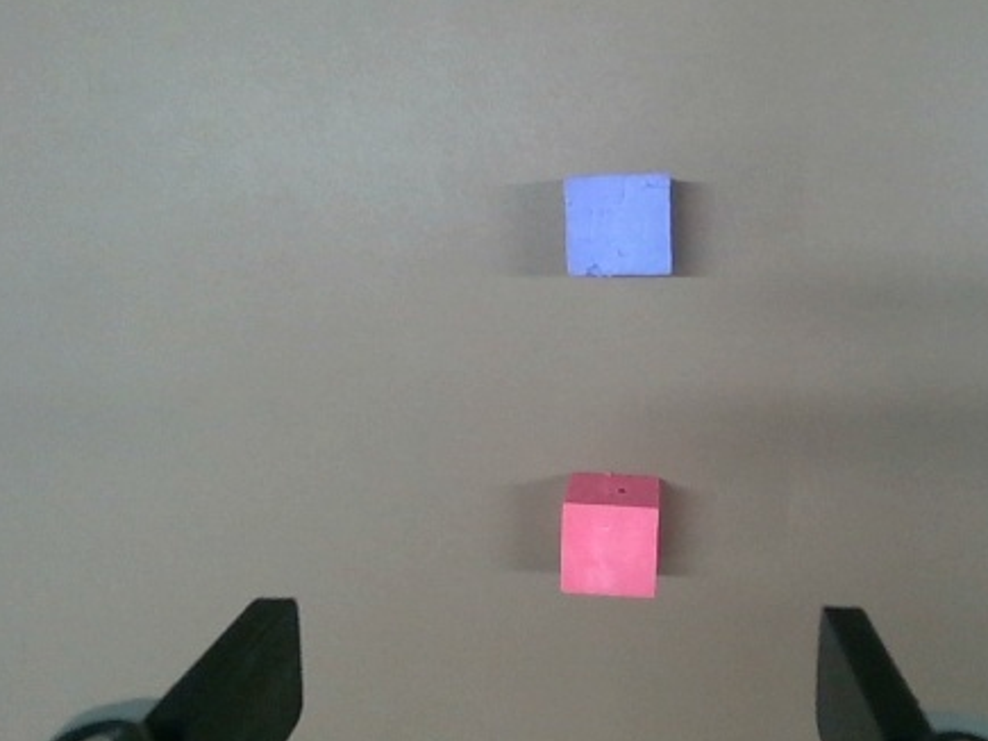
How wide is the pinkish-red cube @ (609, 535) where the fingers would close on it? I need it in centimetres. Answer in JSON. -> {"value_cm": 6.2}
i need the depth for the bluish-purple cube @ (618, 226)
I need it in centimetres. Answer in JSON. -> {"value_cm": 51.8}
